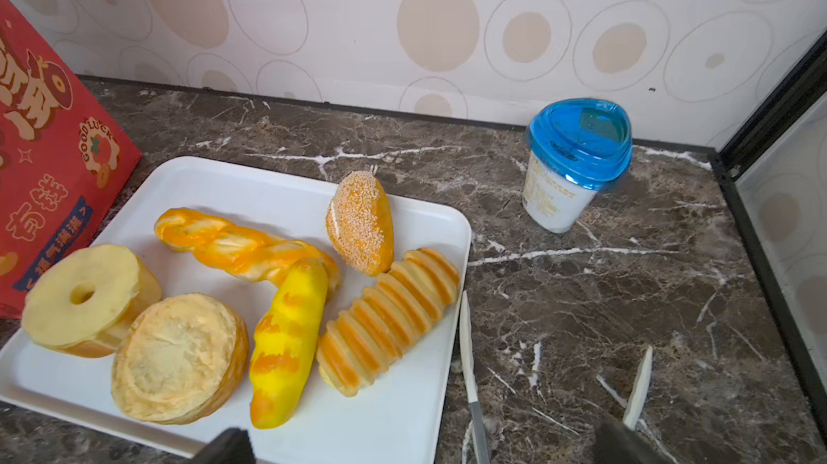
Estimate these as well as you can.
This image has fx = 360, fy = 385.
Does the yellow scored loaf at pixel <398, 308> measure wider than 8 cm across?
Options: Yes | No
No
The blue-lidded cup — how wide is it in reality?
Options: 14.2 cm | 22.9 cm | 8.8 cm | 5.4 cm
8.8 cm
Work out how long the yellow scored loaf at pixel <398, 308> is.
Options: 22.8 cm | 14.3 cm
14.3 cm
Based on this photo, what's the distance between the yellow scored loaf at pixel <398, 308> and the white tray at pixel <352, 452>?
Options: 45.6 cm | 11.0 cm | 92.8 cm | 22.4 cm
11.0 cm
